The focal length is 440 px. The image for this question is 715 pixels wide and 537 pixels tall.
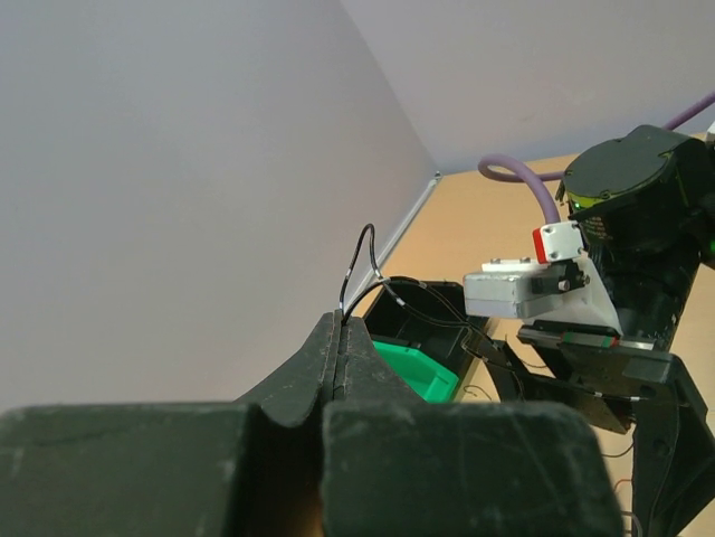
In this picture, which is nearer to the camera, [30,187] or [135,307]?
[30,187]

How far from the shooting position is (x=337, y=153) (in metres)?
0.88

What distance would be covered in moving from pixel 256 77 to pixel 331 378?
775 mm

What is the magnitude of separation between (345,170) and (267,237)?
0.23 m

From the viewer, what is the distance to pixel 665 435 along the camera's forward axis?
0.21m

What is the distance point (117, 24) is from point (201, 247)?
333 millimetres

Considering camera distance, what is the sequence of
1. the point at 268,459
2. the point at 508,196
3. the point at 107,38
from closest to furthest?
1. the point at 268,459
2. the point at 107,38
3. the point at 508,196

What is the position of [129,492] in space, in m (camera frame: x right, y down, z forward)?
(-0.016, 0.015, 0.030)

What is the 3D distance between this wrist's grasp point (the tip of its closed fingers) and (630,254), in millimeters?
200

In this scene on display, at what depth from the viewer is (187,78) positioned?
2.210 ft

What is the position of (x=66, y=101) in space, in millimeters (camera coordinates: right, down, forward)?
(-389, -229, 571)

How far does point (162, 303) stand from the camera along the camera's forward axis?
662mm

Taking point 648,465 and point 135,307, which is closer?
point 648,465

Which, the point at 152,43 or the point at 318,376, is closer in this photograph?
the point at 318,376

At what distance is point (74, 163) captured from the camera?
0.58 metres

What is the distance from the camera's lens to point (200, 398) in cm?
70.9

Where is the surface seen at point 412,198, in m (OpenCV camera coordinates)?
(0.123, -0.180, 1.036)

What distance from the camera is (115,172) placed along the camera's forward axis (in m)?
0.61

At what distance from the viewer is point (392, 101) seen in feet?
3.21

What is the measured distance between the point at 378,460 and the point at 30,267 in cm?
67.1

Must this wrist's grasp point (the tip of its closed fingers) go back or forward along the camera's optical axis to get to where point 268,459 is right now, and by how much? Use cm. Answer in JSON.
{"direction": "back", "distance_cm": 10.4}

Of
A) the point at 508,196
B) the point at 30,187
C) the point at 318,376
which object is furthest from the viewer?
the point at 508,196

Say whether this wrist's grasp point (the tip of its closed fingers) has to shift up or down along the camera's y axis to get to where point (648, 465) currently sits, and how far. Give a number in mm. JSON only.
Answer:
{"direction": "down", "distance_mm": 80}

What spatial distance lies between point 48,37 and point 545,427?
73.8cm

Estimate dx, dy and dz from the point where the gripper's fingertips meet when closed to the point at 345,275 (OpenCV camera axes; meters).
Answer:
(-0.025, -0.014, 0.757)

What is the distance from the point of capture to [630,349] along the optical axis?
0.724 ft

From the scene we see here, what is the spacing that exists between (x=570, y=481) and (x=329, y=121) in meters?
0.89
